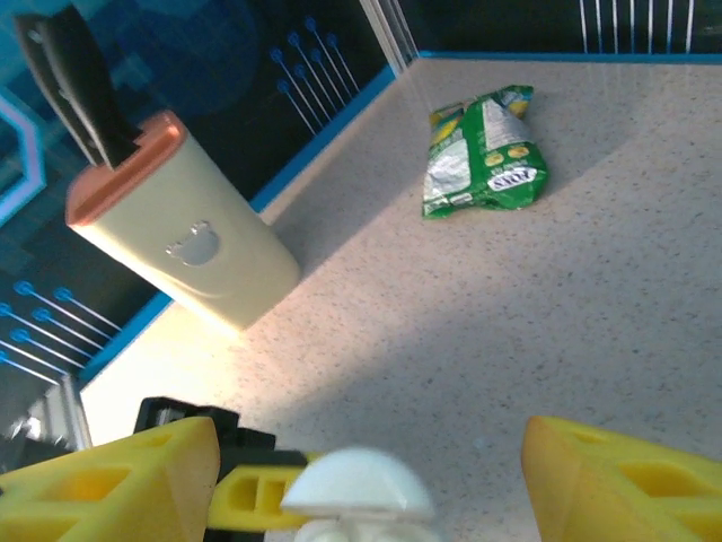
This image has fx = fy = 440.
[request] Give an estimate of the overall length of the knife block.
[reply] Probably 20.8cm.
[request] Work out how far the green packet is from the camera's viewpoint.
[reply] Roughly 43.7cm.
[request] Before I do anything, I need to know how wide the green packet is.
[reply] Just about 11.8cm.
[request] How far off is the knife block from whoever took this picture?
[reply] 41.6cm or so.
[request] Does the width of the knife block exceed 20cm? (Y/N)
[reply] N
